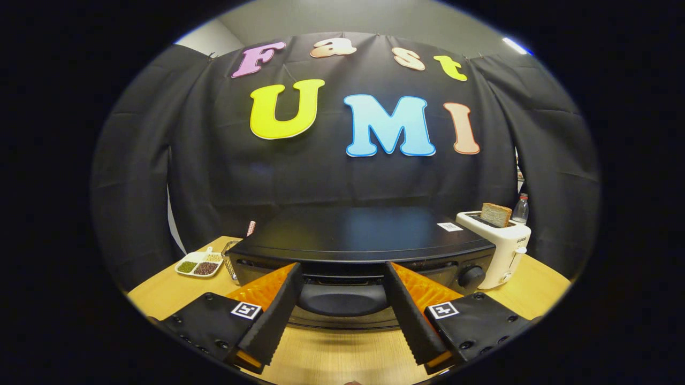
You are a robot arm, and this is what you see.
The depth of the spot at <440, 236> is 19.2 centimeters.
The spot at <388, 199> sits 61.6 centimeters from the camera.
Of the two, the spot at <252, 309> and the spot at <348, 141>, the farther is the spot at <348, 141>.
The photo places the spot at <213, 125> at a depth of 52.8 centimeters.
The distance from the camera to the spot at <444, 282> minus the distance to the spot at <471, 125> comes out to -45.2 centimeters.
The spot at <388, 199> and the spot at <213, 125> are 84.7 centimeters apart.
